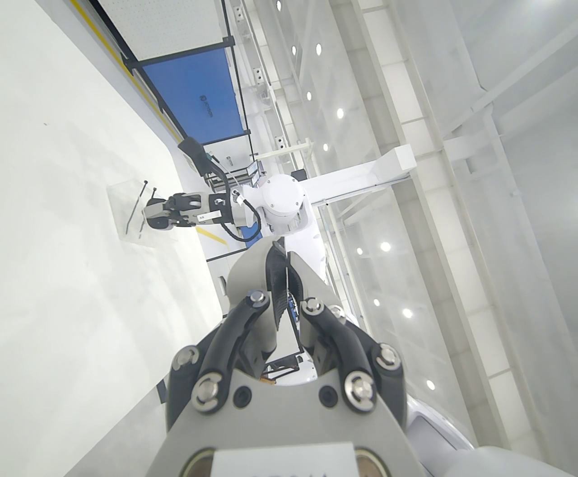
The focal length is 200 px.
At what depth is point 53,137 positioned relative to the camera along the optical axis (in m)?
0.246

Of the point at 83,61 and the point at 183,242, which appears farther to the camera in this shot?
the point at 183,242

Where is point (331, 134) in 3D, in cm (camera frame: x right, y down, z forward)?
(97.0, -211.3, 397.8)

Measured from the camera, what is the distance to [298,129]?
4.494m

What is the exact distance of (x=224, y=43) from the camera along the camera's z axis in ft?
4.994

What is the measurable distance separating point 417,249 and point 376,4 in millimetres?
3650

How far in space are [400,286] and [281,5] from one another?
6.122 m

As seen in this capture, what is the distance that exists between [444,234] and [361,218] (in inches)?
58.62

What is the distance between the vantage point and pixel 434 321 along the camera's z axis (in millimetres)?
3120

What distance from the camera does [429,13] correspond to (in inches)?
99.64

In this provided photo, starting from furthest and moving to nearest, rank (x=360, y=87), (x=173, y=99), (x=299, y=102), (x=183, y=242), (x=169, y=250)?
1. (x=299, y=102)
2. (x=360, y=87)
3. (x=173, y=99)
4. (x=183, y=242)
5. (x=169, y=250)

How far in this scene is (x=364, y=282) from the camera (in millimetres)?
4479

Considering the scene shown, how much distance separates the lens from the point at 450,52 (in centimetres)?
242.3

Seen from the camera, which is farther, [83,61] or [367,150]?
[367,150]

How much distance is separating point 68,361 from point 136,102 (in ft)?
6.493

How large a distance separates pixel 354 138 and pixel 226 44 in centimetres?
264.8

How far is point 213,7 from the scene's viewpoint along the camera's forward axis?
4.304 feet

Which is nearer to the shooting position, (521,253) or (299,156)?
(521,253)

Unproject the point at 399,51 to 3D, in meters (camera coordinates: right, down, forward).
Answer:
(1.694, -2.742, 2.908)

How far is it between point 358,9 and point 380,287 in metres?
4.541

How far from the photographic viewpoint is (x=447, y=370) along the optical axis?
3.117 meters

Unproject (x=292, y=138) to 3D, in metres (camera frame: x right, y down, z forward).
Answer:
(0.237, -2.298, 4.494)

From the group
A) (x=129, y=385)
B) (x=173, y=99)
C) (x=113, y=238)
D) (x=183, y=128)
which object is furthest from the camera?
(x=183, y=128)
